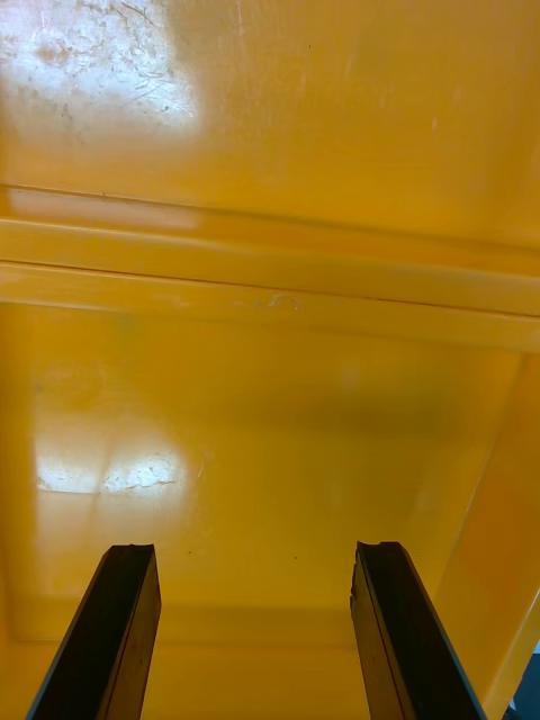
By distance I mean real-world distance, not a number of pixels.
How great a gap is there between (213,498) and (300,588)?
9.9 cm

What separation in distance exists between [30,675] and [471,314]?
36.3 centimetres

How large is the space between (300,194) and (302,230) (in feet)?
0.056

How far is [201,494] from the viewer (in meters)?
0.272

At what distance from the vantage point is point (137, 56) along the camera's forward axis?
0.614ft

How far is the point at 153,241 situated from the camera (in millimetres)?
154

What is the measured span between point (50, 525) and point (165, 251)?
212mm

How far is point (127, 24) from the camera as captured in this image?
0.599 feet

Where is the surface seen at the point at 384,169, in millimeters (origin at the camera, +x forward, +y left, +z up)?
(209, -59, 85)

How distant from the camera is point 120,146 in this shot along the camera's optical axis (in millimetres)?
199

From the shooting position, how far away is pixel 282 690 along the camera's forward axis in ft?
1.032

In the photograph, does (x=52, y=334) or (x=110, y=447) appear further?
(x=110, y=447)

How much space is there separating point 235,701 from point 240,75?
0.386 meters

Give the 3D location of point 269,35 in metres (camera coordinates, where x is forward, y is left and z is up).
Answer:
(0.187, -0.004, 0.134)

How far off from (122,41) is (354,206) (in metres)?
0.125

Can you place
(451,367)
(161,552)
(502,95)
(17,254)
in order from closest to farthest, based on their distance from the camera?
(17,254) < (502,95) < (451,367) < (161,552)

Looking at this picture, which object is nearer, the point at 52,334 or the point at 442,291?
the point at 442,291

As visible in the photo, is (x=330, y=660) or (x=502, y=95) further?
(x=330, y=660)

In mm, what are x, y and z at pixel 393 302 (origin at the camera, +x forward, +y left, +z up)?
(165, -50, 18)

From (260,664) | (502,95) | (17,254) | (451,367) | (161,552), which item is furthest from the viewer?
(260,664)

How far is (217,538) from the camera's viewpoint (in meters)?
0.285

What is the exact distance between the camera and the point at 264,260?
157mm

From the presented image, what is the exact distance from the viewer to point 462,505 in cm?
28.7
